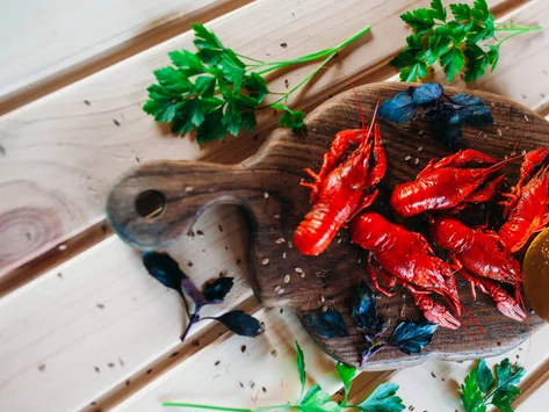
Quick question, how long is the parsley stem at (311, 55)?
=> 9.4 centimetres
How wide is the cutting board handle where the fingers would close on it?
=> 5.2 centimetres
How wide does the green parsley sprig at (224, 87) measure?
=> 8.1 centimetres
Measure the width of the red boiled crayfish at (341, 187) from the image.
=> 5.4 centimetres
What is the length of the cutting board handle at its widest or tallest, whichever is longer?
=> 11.0 centimetres
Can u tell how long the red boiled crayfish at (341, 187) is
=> 12.0 centimetres
